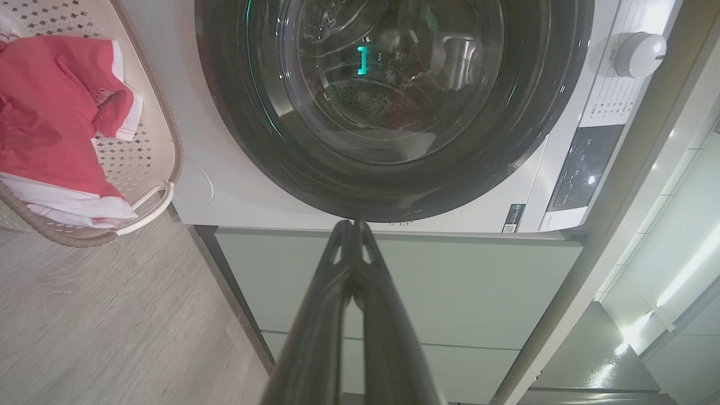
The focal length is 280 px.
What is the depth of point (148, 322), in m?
0.56
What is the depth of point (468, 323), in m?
0.74
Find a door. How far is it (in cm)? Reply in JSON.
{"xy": [557, 113], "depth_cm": 35.6}
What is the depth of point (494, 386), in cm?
93.4
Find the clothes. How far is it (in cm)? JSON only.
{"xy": [57, 113], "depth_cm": 28.5}
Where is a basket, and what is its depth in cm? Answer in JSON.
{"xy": [163, 163], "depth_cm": 44.2}
